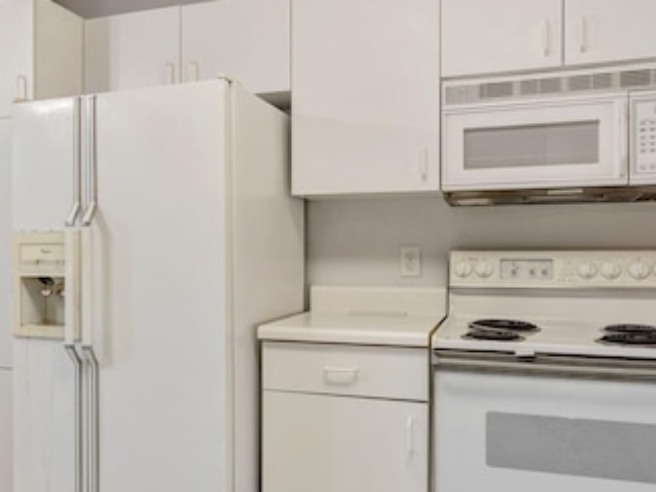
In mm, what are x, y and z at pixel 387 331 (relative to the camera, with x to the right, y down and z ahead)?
(179, 264, 2085)

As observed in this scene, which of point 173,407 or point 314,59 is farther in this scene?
point 314,59

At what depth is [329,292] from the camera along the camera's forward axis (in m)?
2.71

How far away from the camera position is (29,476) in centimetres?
218

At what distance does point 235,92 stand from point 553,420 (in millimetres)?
1338

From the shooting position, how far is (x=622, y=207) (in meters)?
2.46

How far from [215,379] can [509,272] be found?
116 cm

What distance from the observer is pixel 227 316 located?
1997 millimetres

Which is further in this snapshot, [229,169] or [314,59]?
[314,59]

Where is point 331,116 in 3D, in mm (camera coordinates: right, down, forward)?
(4, -466, 2389)

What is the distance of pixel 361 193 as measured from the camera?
2394 millimetres

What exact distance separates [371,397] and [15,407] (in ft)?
4.00

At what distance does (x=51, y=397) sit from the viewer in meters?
2.14

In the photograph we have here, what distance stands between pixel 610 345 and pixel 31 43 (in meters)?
2.22

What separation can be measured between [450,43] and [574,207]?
0.76 m

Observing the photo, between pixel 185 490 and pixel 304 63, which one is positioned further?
pixel 304 63

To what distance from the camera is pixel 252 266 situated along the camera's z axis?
2.17 metres

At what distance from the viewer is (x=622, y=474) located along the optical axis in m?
1.88

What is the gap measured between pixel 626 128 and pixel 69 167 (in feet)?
5.81

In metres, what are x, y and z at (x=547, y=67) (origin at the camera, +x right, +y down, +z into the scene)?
(0.70, -0.57, 2.21)

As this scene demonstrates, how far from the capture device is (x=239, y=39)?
98.5 inches
